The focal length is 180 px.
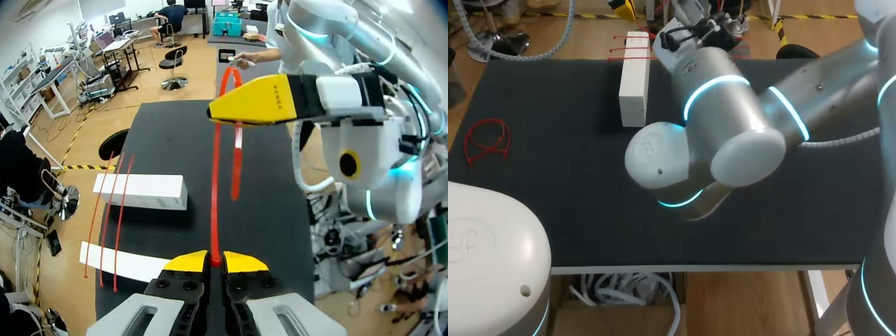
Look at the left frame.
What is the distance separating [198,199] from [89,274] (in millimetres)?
1333

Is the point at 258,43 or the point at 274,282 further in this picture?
the point at 258,43

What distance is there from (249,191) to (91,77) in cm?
284.6

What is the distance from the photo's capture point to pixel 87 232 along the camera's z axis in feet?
3.665

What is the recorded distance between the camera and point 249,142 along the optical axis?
0.668m

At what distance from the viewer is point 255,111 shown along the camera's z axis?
94 mm

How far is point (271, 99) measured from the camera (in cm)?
9.1

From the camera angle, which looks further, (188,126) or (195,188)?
(188,126)

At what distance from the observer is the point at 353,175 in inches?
5.27

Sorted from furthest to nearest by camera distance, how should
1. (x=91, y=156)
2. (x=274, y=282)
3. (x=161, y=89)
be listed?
(x=161, y=89), (x=91, y=156), (x=274, y=282)

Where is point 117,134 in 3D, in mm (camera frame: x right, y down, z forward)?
(-571, -186, 811)

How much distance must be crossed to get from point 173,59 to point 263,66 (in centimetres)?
99.1

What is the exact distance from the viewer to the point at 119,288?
1.188 ft

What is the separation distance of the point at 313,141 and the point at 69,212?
2.631m

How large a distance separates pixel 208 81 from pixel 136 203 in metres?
2.207

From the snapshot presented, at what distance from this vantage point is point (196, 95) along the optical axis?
2052 millimetres

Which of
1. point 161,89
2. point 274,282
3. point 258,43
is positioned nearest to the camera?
point 274,282

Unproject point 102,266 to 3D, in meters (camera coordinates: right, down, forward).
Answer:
(-0.300, 0.240, 0.305)

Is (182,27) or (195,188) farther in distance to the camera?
(182,27)

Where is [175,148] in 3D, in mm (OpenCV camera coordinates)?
(-180, -75, 636)

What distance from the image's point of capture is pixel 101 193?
41.5 centimetres

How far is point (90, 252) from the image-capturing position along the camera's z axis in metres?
0.318

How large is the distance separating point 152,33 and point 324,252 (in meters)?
4.614
